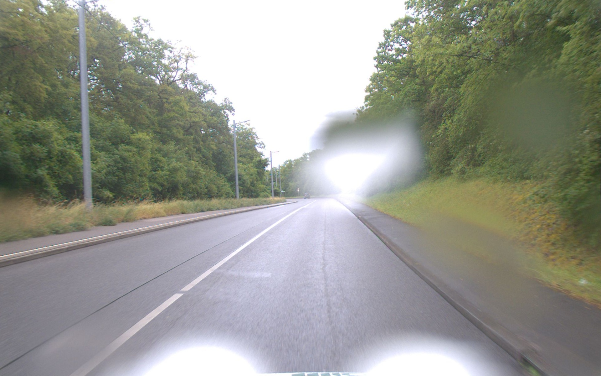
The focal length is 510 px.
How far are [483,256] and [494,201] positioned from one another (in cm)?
987

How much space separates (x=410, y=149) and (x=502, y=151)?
68.9ft

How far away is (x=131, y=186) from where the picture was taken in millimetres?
33743

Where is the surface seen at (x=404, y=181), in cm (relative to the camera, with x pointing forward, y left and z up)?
(4772, -938, 28)

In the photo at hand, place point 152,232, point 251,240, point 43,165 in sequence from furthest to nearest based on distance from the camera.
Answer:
1. point 43,165
2. point 152,232
3. point 251,240

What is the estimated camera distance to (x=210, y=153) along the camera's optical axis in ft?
219

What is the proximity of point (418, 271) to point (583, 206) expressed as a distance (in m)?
3.92

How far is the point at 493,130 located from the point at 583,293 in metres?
18.8

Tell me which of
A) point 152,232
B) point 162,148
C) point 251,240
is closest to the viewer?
point 251,240

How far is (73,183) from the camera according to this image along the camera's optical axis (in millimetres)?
22608

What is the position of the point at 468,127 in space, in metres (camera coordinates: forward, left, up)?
(31.57, -10.19, 3.41)

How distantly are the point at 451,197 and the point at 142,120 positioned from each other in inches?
987

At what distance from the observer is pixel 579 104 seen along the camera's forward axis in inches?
459

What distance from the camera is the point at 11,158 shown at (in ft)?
62.5

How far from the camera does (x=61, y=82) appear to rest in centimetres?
3158

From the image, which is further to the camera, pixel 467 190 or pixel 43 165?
pixel 467 190

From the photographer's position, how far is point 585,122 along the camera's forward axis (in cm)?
1051

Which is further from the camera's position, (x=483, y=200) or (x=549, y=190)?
(x=483, y=200)

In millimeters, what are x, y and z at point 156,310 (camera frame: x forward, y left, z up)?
(6167, 1821, -1452)

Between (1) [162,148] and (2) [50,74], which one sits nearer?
(2) [50,74]

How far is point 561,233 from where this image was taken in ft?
38.8

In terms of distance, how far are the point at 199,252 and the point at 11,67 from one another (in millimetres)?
18949

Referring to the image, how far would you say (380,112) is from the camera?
44.9 meters
